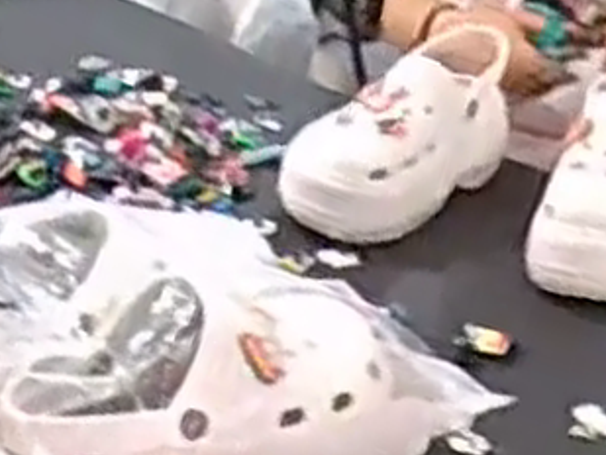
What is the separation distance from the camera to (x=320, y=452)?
729 mm

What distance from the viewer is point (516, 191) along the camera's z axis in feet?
3.966

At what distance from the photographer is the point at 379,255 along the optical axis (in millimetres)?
1065

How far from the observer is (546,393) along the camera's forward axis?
90.2 cm

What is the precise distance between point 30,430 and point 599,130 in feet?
1.856

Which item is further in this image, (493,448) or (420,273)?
(420,273)

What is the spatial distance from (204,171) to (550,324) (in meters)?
0.321

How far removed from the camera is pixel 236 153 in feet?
3.928

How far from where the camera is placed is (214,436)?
686 millimetres

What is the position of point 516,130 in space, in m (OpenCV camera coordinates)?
(0.194, -0.088, 1.317)

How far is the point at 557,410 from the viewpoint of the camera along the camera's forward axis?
34.72 inches

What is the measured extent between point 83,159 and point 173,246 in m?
0.391

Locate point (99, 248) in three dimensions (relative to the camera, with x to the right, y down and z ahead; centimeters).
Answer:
(-11.0, 1.1, 76.3)

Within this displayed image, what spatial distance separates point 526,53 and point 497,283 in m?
0.335

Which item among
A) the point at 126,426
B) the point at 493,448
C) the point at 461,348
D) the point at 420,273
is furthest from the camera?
the point at 420,273

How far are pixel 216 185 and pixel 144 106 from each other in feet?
0.523

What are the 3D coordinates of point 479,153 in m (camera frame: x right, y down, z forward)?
(0.143, -0.059, 1.168)

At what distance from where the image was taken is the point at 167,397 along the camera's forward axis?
673mm

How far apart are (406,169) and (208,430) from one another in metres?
0.440

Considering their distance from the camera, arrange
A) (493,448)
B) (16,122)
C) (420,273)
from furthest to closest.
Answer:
1. (16,122)
2. (420,273)
3. (493,448)

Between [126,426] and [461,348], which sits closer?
[126,426]

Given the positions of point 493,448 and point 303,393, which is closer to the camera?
point 303,393

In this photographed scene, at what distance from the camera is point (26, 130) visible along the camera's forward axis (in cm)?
120.2
